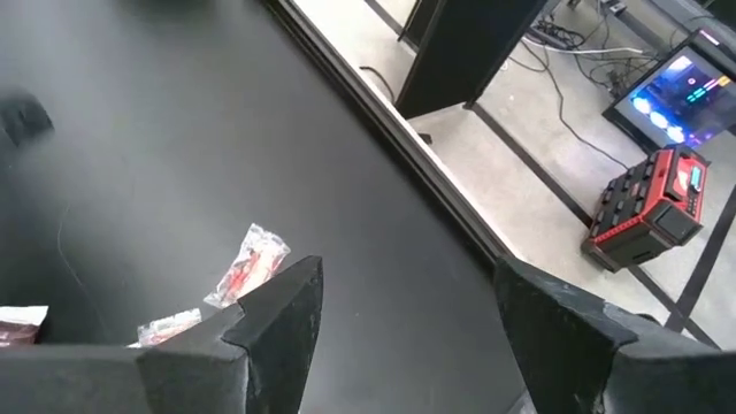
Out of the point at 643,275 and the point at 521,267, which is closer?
the point at 521,267

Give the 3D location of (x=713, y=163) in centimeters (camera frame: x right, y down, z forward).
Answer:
(218.3, -28.0, 239.4)

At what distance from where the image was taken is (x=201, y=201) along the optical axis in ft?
1.02

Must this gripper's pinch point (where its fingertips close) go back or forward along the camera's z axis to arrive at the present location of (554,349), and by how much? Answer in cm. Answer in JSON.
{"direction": "back", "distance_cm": 3.1}

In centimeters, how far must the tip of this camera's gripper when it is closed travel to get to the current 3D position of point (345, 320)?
20.7

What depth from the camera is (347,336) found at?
29.4cm

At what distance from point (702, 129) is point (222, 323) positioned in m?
2.79

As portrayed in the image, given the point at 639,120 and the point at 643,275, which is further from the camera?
the point at 639,120

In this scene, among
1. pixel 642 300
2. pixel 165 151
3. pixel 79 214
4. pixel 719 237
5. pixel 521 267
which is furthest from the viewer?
pixel 719 237

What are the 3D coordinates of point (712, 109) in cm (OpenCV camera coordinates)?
(183.4, -53.0, 202.0)

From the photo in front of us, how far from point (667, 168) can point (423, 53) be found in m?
1.06

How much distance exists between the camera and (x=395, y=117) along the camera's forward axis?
412 millimetres

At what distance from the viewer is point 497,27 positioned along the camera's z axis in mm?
1405

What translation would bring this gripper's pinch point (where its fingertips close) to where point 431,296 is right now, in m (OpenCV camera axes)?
(0.041, 0.061, 0.227)

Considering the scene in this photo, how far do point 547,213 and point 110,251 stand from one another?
1695 millimetres

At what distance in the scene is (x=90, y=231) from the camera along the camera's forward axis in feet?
0.89

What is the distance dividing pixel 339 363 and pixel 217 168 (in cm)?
19.6

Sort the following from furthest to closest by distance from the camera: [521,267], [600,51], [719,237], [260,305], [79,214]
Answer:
[600,51] > [719,237] > [79,214] > [521,267] > [260,305]

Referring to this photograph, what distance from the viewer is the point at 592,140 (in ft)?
6.87

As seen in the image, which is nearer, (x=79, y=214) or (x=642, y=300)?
(x=79, y=214)

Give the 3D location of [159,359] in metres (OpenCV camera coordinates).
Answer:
(-0.023, 0.016, 0.039)

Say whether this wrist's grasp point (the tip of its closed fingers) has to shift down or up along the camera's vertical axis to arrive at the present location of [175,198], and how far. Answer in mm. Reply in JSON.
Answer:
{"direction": "up", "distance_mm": 26}

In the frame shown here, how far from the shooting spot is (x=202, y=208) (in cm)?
30.8

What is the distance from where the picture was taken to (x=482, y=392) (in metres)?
0.31

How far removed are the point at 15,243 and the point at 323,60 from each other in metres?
0.33

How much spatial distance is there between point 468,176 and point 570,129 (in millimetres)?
878

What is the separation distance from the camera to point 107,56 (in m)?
0.35
